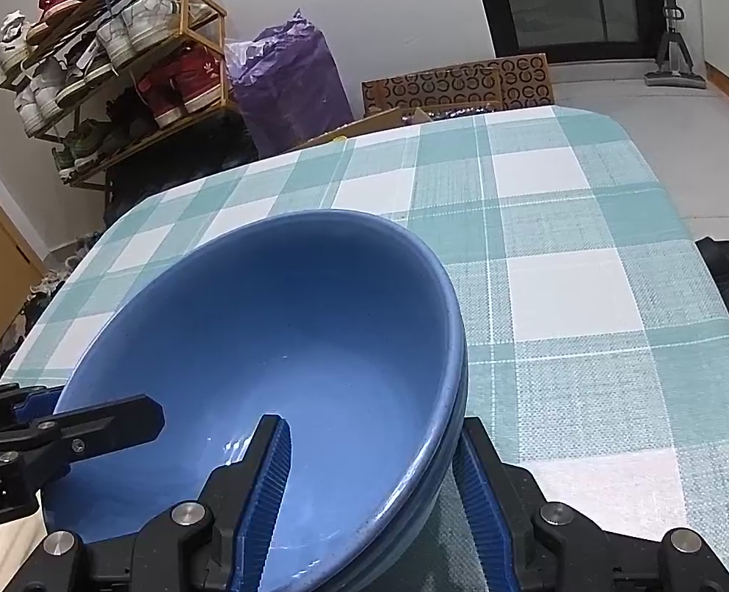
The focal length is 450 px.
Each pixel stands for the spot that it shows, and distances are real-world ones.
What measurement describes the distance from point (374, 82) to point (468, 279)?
976mm

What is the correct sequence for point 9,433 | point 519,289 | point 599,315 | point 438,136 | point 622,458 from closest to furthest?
point 9,433, point 622,458, point 599,315, point 519,289, point 438,136

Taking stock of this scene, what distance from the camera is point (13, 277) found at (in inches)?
66.07

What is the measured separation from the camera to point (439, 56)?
105.1 centimetres

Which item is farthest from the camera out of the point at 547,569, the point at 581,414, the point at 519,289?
the point at 519,289

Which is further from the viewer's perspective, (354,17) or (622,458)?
(354,17)

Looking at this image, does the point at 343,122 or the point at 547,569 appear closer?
the point at 547,569

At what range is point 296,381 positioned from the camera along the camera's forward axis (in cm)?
20.5

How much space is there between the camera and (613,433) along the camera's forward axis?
0.181 metres

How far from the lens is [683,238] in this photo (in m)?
0.249

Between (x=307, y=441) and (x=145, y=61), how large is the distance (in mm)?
1126

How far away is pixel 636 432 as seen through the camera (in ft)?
0.580

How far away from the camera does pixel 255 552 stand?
0.076 metres

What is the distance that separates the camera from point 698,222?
32.78 inches

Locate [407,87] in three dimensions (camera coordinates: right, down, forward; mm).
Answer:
(110, -539, 1073)

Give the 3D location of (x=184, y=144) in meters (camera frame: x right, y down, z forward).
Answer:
(-0.541, -0.463, 1.231)

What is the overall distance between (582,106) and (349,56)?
872 mm

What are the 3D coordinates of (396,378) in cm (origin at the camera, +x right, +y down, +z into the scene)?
(1.3, 3.2, 17.6)

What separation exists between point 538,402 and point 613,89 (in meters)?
1.745

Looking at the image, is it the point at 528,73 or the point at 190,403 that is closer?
the point at 190,403

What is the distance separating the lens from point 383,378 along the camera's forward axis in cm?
18.2

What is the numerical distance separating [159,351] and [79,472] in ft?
0.237

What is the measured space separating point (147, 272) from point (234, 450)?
321 mm
